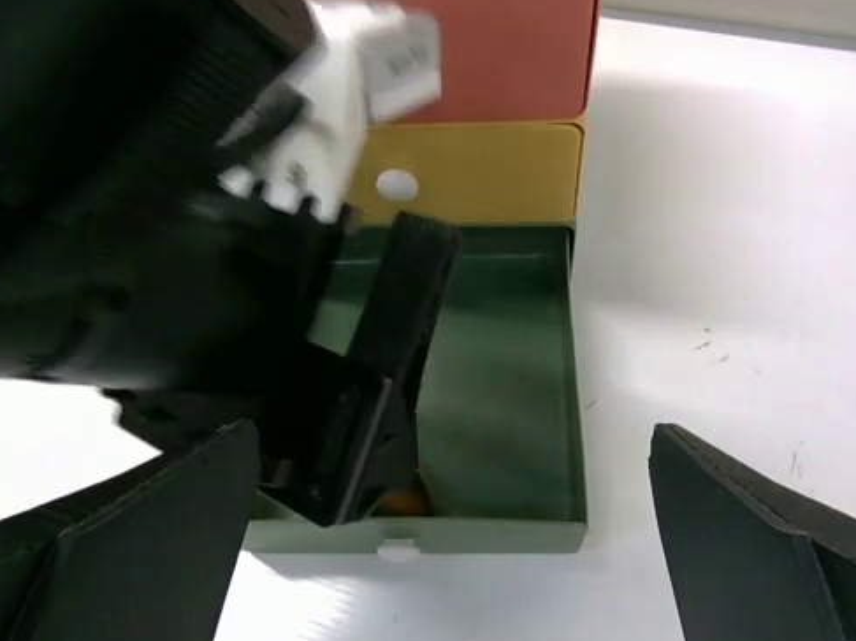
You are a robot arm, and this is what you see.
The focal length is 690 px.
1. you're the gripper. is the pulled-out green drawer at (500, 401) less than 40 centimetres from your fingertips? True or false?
True.
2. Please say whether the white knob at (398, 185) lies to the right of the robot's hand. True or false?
False.
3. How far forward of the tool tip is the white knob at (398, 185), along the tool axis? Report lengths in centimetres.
20.9 centimetres.
